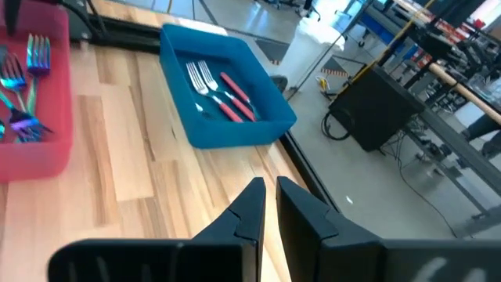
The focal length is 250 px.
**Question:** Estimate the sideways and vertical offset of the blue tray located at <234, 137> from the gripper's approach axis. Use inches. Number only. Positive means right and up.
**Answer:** (-1.3, -3.0)

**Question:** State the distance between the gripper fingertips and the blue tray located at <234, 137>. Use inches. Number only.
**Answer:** 11.4

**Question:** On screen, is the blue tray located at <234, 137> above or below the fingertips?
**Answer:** above

